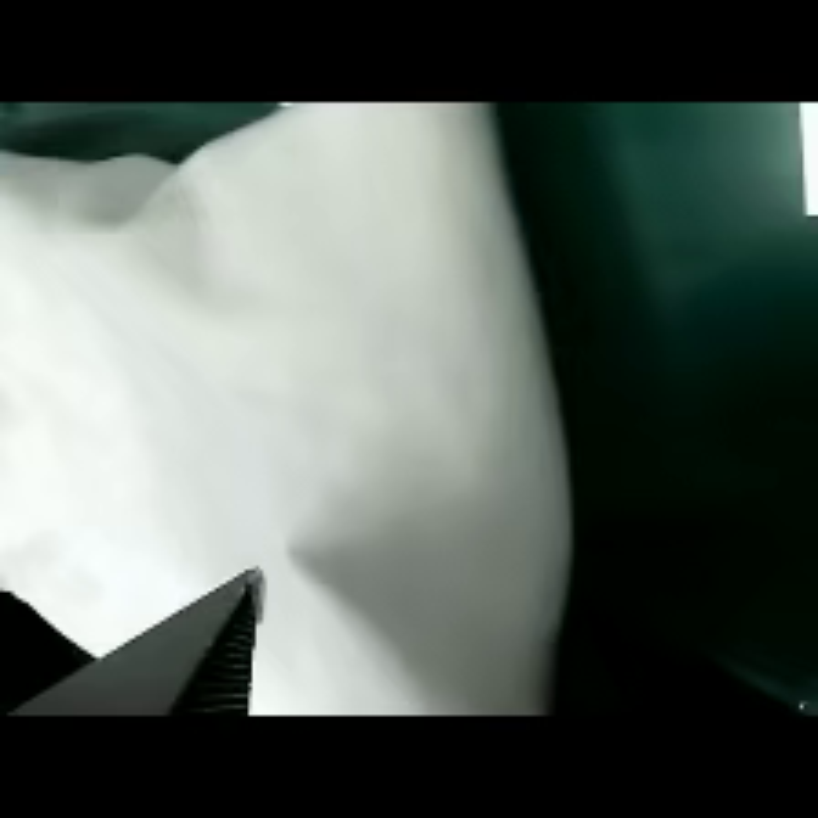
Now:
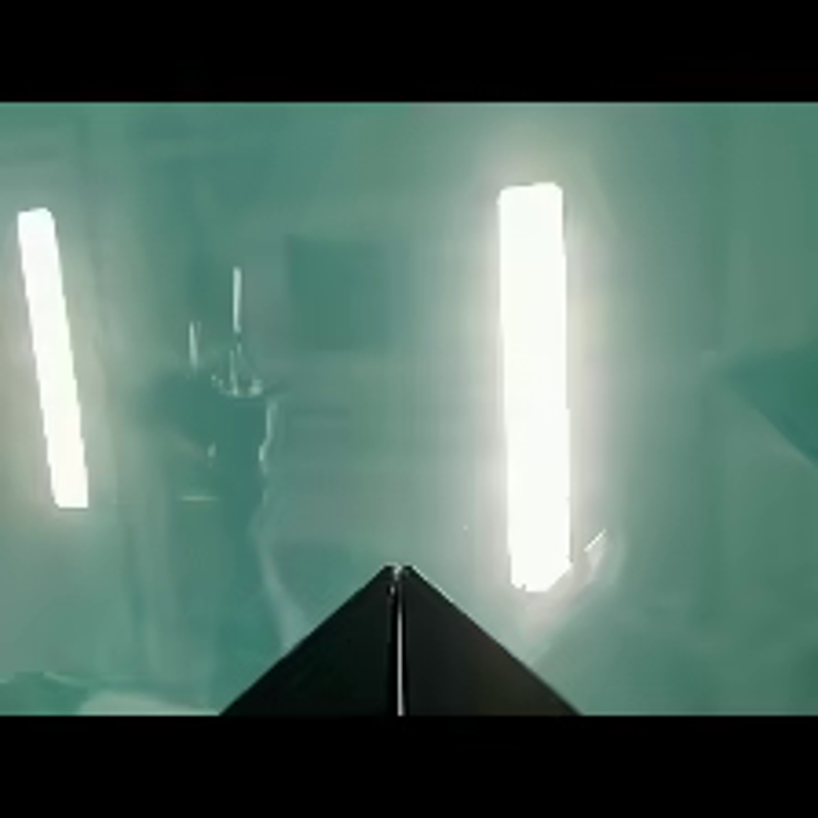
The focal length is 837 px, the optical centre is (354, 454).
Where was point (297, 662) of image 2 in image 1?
on the gripper
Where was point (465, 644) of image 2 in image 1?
on the gripper
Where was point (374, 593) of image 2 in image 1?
on the gripper
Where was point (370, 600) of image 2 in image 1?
on the gripper
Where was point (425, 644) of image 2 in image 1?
on the gripper
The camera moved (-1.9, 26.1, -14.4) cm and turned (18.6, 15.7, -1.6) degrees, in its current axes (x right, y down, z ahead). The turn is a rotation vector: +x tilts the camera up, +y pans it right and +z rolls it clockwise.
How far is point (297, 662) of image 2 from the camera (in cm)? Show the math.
Same point in image 1: it moves with the camera, so can't triangulate
Depth by eye: about 14.5 cm
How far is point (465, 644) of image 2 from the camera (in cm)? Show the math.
Same point in image 1: it moves with the camera, so can't triangulate
Depth by eye: about 15.1 cm
